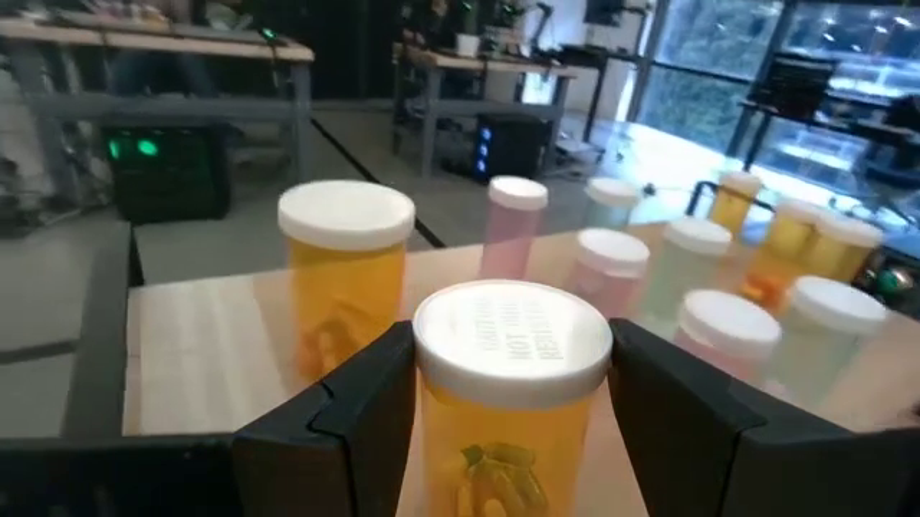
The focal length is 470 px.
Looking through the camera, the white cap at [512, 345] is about 9.6 cm away.
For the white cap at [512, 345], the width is 4.1 cm.
